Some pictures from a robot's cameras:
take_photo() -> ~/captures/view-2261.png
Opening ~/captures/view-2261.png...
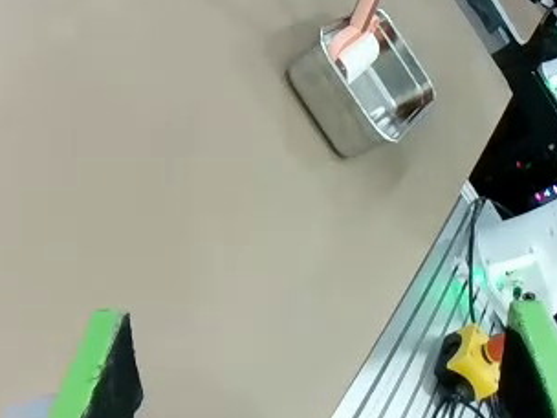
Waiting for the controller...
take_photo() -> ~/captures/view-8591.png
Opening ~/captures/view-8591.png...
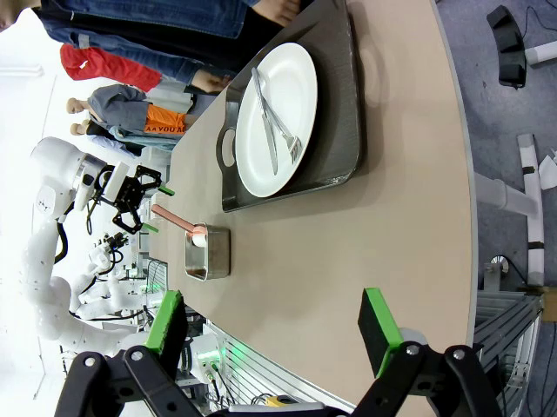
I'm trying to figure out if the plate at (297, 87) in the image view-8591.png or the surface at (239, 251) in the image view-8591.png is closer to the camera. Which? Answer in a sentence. Of the plate at (297, 87) in the image view-8591.png and the surface at (239, 251) in the image view-8591.png, nearest the camera position is the plate at (297, 87) in the image view-8591.png.
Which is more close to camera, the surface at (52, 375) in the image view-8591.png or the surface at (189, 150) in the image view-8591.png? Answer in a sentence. Comparing how far the surface at (52, 375) in the image view-8591.png and the surface at (189, 150) in the image view-8591.png are from the camera, the nearer is the surface at (189, 150) in the image view-8591.png.
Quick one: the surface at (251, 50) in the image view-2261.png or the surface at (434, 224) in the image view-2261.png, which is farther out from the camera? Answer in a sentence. Of the surface at (434, 224) in the image view-2261.png and the surface at (251, 50) in the image view-2261.png, the more remote from the camera is the surface at (434, 224) in the image view-2261.png.
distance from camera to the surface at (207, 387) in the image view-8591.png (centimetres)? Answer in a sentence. The distance between the lens and the surface at (207, 387) in the image view-8591.png is 110.3 centimetres.
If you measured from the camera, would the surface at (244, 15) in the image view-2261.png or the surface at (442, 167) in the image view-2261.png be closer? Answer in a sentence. Between the surface at (442, 167) in the image view-2261.png and the surface at (244, 15) in the image view-2261.png, the nearer to the camera turns out to be the surface at (244, 15) in the image view-2261.png.
